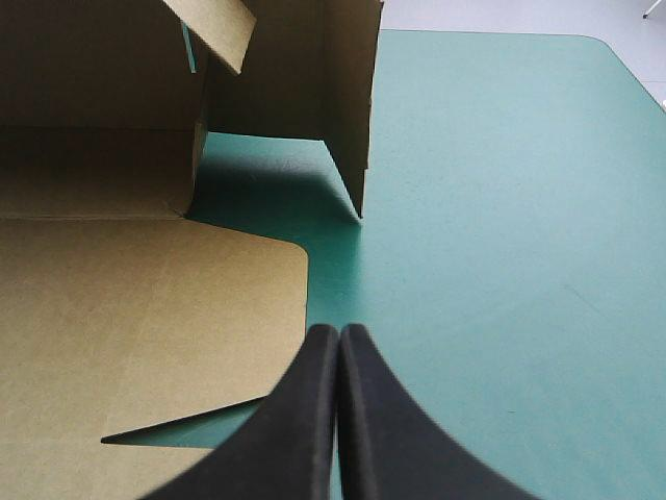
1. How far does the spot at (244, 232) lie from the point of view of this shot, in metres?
0.39 metres.
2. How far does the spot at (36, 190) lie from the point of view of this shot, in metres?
0.41 metres.
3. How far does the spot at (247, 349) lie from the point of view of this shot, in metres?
0.31 metres.
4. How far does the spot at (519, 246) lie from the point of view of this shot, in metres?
0.38 metres.
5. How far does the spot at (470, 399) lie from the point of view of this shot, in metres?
0.29 metres.
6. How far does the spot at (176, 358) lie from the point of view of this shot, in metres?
0.30 metres.
